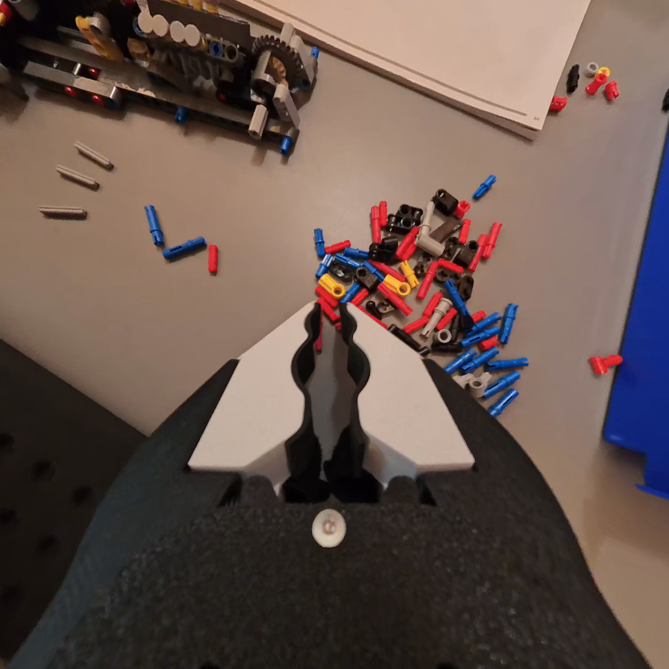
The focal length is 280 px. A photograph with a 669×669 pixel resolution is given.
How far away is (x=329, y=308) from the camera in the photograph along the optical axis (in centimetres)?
15.9

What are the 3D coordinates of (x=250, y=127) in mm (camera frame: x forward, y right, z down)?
(157, -47, -116)

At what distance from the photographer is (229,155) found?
0.172 metres

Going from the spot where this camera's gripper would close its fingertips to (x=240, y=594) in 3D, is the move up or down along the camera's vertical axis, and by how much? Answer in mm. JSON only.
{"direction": "down", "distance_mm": 54}

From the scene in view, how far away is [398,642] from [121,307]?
0.183 m

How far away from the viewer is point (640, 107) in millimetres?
188

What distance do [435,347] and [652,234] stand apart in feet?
0.500

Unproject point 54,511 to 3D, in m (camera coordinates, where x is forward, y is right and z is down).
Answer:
(0.124, -0.123, 0.078)

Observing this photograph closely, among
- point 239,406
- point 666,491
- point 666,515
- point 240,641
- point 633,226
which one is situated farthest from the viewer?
point 633,226

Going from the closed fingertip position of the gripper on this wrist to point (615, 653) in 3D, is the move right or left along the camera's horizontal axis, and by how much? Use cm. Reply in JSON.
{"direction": "right", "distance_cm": 4.1}

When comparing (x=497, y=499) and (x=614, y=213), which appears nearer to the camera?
(x=497, y=499)

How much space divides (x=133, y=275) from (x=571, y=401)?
26.0 centimetres

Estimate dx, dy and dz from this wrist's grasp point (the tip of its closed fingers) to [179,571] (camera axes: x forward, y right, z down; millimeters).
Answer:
(-108, -24, 53)

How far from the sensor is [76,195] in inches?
6.44

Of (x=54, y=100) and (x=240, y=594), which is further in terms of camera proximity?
(x=54, y=100)

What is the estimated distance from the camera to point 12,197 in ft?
0.531

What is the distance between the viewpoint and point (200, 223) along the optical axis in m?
0.165

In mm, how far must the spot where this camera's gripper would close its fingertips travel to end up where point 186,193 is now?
112

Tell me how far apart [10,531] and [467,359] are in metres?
0.229

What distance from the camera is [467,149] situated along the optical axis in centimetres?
17.9

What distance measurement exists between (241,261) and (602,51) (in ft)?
0.928

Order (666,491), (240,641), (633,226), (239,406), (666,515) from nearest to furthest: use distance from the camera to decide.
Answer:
(240,641) → (239,406) → (666,491) → (666,515) → (633,226)

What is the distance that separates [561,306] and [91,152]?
291 mm

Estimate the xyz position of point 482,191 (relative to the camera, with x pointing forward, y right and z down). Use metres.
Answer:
(0.170, 0.090, -0.087)

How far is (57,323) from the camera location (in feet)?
0.505

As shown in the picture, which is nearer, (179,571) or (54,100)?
(179,571)

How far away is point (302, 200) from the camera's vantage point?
170 mm
